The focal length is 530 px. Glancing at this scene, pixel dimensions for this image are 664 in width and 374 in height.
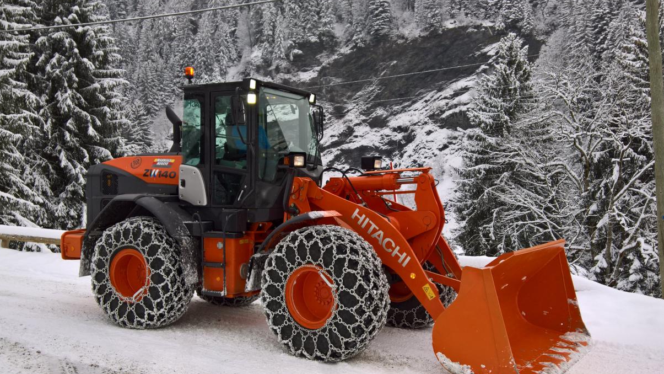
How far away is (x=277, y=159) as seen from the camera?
17.7 ft

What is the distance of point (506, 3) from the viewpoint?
65.2 meters

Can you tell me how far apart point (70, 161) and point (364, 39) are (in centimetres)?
5450

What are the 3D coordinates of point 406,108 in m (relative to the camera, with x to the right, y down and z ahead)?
(8.00, -8.43, 57.45)

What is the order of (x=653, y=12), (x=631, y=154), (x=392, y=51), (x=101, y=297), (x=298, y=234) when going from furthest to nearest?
1. (x=392, y=51)
2. (x=631, y=154)
3. (x=653, y=12)
4. (x=101, y=297)
5. (x=298, y=234)

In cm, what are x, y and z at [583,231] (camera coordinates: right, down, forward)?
(740, 131, 1561)

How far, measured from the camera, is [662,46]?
19.5 m

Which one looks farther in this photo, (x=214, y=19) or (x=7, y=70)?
(x=214, y=19)

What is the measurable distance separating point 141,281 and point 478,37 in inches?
2522

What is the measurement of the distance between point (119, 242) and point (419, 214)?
3253 millimetres

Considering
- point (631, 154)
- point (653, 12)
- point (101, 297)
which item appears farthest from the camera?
point (631, 154)

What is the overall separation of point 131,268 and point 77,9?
608 inches

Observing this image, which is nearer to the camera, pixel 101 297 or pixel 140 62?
pixel 101 297

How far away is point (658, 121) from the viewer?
7.24 metres

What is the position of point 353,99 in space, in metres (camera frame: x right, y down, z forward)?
(2.49, -10.21, 62.09)

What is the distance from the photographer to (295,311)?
15.8 feet

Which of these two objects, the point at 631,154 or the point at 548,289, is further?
the point at 631,154

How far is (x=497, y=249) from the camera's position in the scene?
1945cm

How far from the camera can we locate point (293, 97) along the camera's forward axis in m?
5.72

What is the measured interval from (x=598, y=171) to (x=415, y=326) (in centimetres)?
1370

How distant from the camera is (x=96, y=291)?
583 centimetres

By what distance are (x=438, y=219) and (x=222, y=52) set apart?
67.7 m

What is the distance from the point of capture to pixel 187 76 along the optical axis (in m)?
5.76
